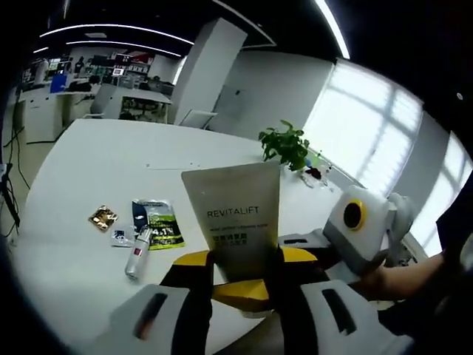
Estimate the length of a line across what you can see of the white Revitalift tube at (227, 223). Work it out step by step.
True span ≈ 4.8 cm
Opposite edges: (201, 227), (278, 218)
Apparent span = √((278 - 201)² + (227 - 218)²) = 78 px
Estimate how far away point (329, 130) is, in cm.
211.7
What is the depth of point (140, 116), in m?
2.792
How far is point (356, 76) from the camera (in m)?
1.614
